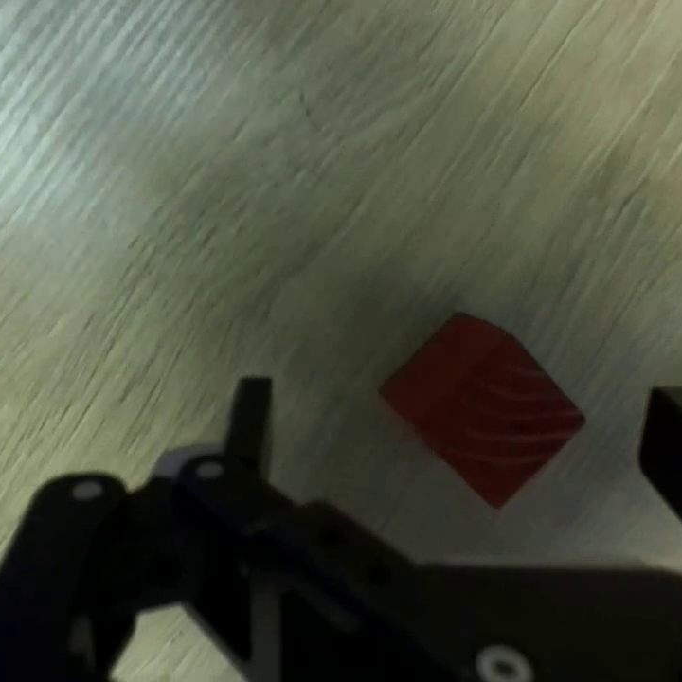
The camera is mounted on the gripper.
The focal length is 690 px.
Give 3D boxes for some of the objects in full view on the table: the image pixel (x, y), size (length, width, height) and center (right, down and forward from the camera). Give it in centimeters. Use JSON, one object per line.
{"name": "red wooden cube", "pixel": [473, 393], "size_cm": [4.1, 3.7, 3.9], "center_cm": [4.0, 1.8, 21.5]}

